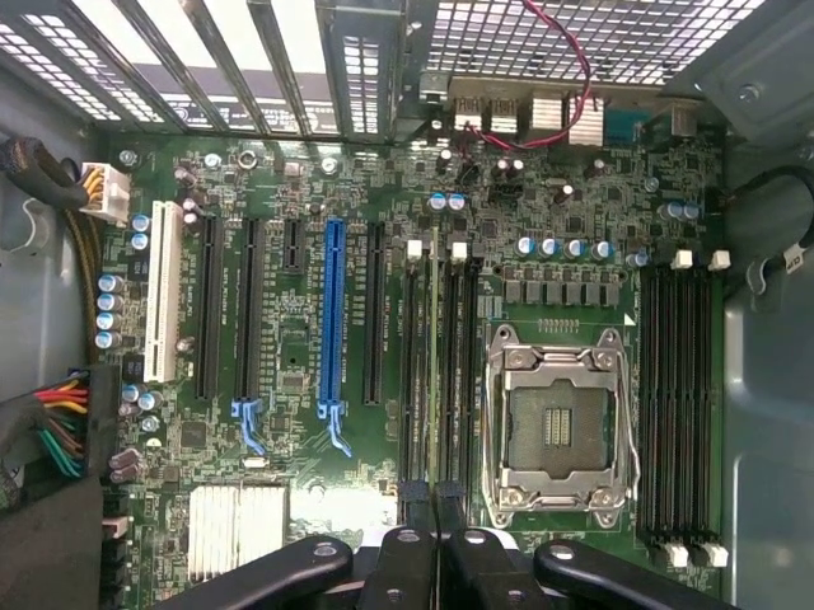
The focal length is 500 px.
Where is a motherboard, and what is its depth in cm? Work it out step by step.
Pixel: (344, 323)
Endpoints: (124, 371), (720, 364)
Size in the image = sqrt((720 - 124)^2 + (371 - 364)^2) = 596 px
Real size: about 30.5 cm
Depth = focal length * real size / size in the image = 500 * 30.5 / 596 = 25.6 cm
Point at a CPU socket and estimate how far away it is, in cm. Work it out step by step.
Pixel: (557, 426)
Endpoints: (560, 346), (560, 510)
Size in the image = 510 - 346 = 164 px
Real size: about 8.3 cm
Depth = focal length * real size / size in the image = 500 * 8.3 / 164 = 25.3 cm
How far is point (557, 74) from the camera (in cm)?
22.4
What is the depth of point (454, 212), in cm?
25.5
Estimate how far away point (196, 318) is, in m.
0.248
